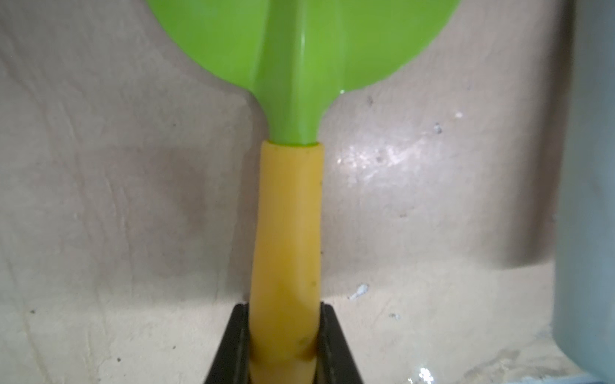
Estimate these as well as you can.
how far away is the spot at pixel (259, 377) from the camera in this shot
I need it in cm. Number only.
7.5

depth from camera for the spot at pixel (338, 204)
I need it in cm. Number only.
8.6

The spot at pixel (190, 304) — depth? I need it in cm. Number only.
9.9

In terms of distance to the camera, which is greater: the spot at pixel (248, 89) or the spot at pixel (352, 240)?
spot at pixel (352, 240)

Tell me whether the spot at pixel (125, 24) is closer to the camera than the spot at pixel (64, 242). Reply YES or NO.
YES.

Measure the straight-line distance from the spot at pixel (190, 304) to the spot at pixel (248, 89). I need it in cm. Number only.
8.3

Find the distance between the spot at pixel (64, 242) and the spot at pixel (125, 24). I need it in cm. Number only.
7.2

